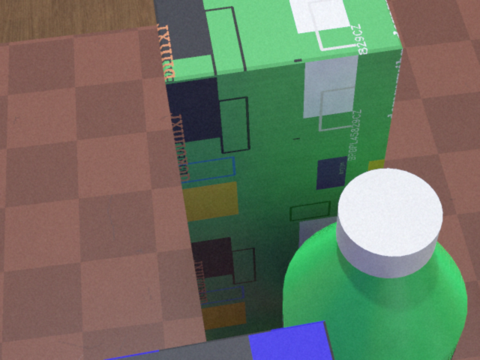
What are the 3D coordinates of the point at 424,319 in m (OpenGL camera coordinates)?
(0.057, -0.043, -0.283)

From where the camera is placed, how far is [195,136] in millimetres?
294

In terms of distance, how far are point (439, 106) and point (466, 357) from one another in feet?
0.484

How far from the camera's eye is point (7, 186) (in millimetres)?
485

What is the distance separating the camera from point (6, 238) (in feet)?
1.531

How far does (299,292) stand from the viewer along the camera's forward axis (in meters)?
0.299

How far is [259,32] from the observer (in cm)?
27.9

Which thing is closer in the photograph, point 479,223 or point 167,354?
point 167,354

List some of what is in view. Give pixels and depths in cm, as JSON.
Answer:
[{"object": "box", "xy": [271, 134], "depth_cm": 30.0}]

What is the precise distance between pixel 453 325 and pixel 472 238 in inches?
6.72

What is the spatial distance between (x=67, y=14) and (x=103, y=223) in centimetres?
117.8

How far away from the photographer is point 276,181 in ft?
1.059

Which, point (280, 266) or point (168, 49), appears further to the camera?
point (280, 266)

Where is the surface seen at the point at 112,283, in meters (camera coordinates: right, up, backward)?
(-0.063, -0.051, -0.450)

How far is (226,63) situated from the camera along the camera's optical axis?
27.3 cm

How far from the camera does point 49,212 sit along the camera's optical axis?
18.68 inches

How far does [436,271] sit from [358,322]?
0.029 meters
